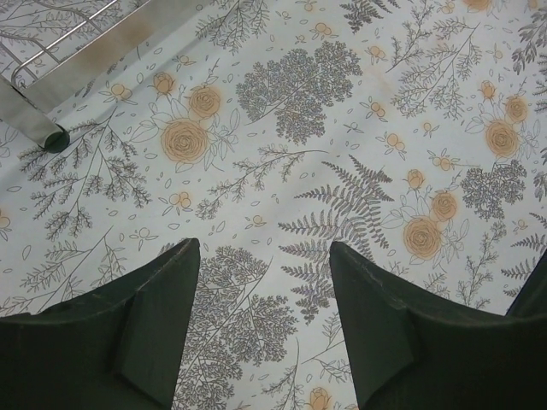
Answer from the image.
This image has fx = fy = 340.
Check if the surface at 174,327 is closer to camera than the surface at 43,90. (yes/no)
Yes.

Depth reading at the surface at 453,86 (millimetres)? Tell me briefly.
349 mm.

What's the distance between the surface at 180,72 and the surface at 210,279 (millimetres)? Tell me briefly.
184 mm or so.

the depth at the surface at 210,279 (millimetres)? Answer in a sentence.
It's 277 mm away.

